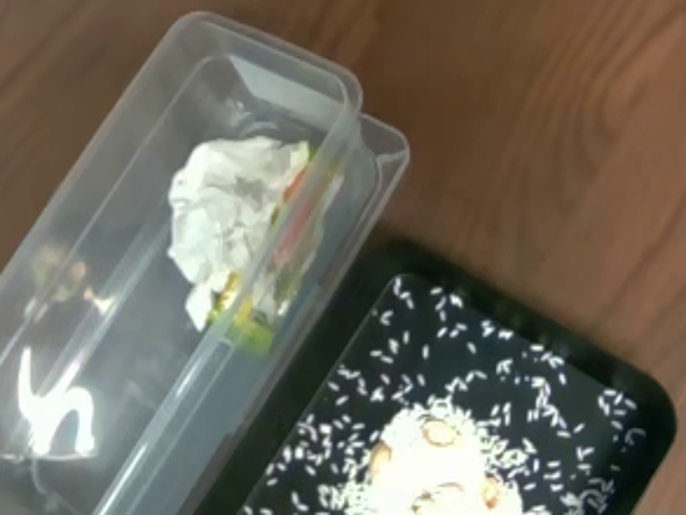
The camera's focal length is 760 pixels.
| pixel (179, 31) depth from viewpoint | 438mm |
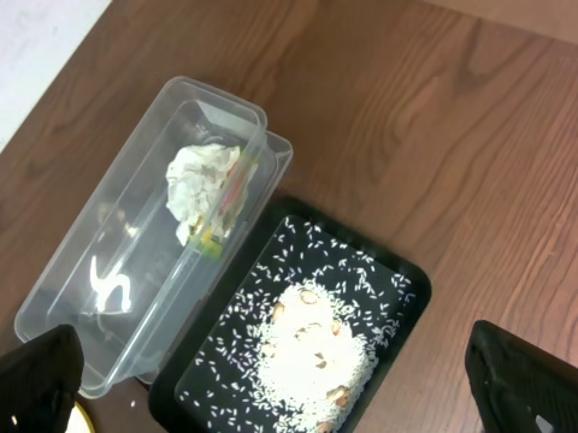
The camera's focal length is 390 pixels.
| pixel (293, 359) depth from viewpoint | 411mm |
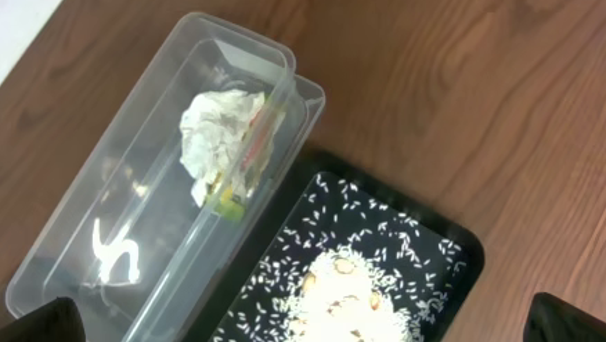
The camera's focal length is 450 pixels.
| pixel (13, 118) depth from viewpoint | 586mm |
